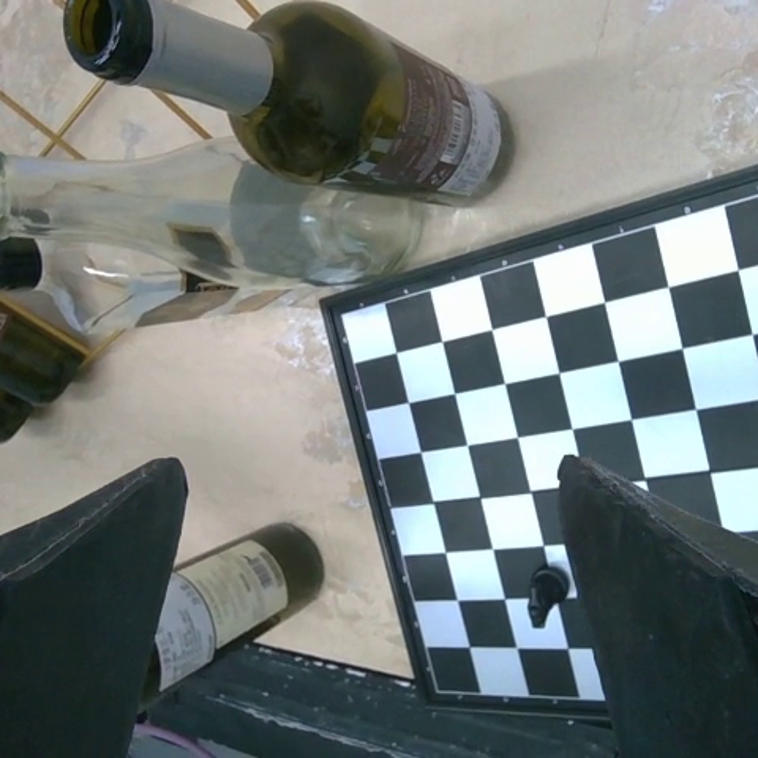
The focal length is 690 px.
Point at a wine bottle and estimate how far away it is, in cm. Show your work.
Location: (259, 232)
Edges: (163, 259), (185, 148)
Apparent size = sqrt((185 - 163)^2 + (259 - 148)^2) = 113 px
Physical size ≈ 5.3 cm
Depth = focal length * physical size / apparent size = 690 * 5.3 / 113 = 32.4 cm
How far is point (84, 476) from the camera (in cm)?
69.6
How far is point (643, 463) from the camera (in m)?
0.40
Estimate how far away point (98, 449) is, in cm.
67.7
